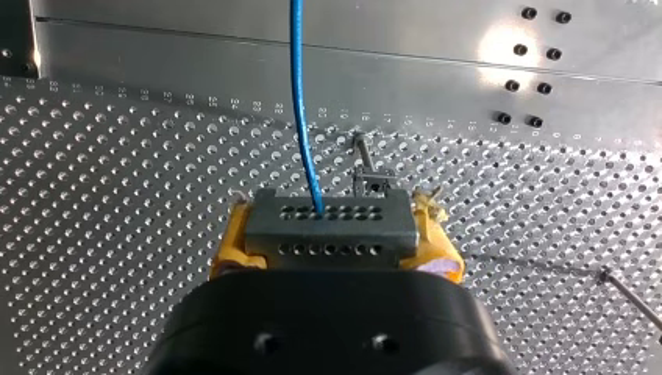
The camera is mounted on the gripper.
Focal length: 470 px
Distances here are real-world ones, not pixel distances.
Euclidean distance the spot at pixel 620,58 to the spot at pixel 25,160	55.2 centimetres
the spot at pixel 506,185–the spot at pixel 92,341 distance	47.4 centimetres
farther-by the spot at pixel 92,341 vs the spot at pixel 620,58	10.6 centimetres
the spot at pixel 381,32 distance from lens	40.4 centimetres
depth to the spot at pixel 506,185	46.0 centimetres
camera depth of the spot at pixel 25,160	44.1 centimetres
the spot at pixel 211,133 depth estimate	43.5 centimetres
